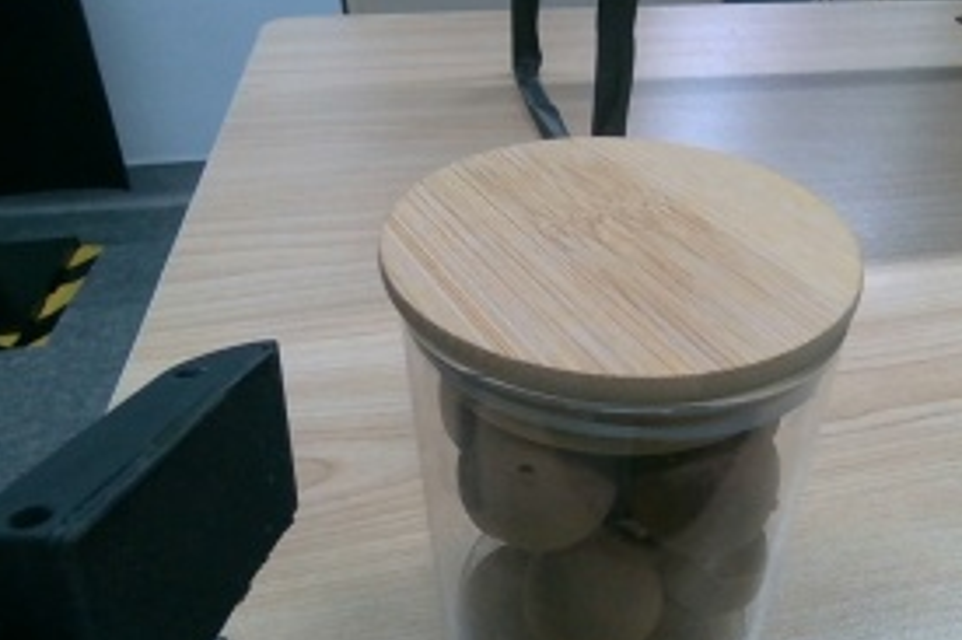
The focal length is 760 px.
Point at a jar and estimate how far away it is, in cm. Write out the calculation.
Pixel: (624, 278)
Edge pixels: (418, 437), (813, 437)
Apparent size = 813 - 418 = 395 px
Physical size: about 5.6 cm
Depth = focal length * physical size / apparent size = 760 * 5.6 / 395 = 10.8 cm
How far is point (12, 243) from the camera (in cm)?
144.0
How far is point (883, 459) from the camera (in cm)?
18.3
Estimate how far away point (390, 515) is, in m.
0.175
